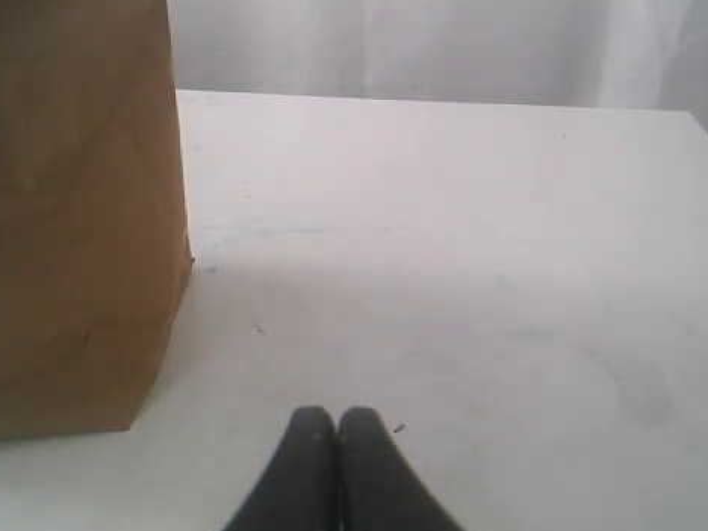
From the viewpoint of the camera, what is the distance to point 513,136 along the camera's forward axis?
2.154 ft

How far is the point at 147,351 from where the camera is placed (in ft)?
1.19

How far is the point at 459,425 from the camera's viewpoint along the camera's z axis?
1.201 feet

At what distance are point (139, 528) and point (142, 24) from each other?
21.9 cm

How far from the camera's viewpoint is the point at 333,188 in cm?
56.8

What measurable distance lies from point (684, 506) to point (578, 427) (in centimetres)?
5.6

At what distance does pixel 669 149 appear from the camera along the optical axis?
2.102 ft

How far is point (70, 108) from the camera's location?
0.29 metres

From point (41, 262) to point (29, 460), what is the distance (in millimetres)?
101

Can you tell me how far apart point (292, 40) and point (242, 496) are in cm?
57.9

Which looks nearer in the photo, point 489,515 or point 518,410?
point 489,515

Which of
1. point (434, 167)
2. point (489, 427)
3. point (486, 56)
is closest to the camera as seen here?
point (489, 427)

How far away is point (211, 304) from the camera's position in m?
0.44

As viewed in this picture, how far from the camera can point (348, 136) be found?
64.9cm

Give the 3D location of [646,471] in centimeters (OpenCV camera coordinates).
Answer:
(13.3, 9.4, 34.7)

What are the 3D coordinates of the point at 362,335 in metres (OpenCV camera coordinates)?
(0.005, 0.039, 0.421)

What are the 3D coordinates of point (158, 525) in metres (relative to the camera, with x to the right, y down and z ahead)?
(-0.082, 0.109, 0.311)

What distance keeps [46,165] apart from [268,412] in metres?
0.16

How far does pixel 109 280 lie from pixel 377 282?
0.18 meters

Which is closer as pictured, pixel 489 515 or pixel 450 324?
pixel 489 515

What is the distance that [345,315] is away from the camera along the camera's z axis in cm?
43.6

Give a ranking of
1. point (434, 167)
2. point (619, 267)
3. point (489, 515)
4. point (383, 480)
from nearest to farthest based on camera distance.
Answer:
point (383, 480) → point (489, 515) → point (619, 267) → point (434, 167)

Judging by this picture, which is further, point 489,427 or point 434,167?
point 434,167
